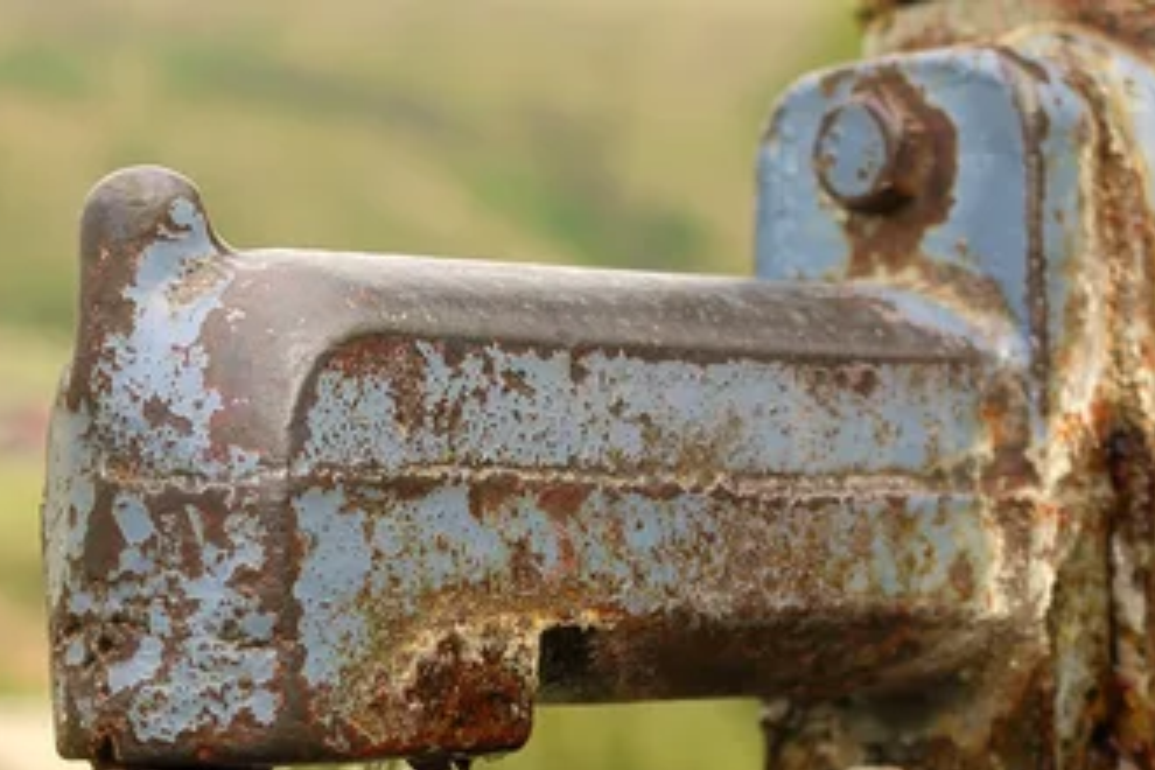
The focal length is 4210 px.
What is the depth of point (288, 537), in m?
0.759
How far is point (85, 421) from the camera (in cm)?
76.7
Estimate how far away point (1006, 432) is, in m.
0.869
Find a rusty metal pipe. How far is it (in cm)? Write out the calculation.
Pixel: (502, 491)
Endpoints: (47, 505), (1020, 491)
Size in the image = √((1020 − 47)² + (505 − 491)²) = 973 px
Real size ≈ 18.1 cm
Depth = focal length × real size ÷ size in the image = 4210 × 18.1 ÷ 973 = 78.3 cm
